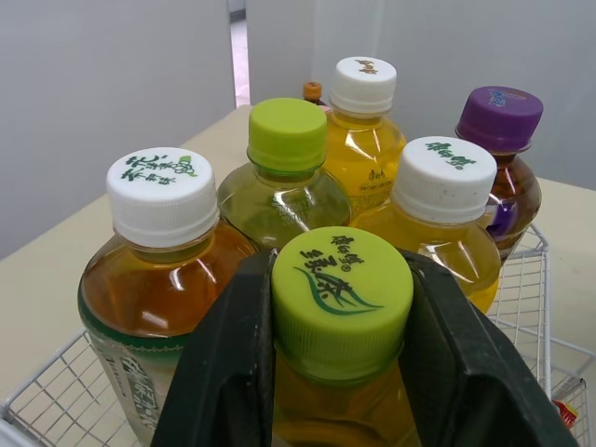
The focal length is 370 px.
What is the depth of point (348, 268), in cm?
8.1
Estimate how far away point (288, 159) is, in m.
0.14
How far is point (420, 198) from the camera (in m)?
0.11
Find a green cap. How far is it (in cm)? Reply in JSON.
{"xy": [342, 297], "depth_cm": 7.4}
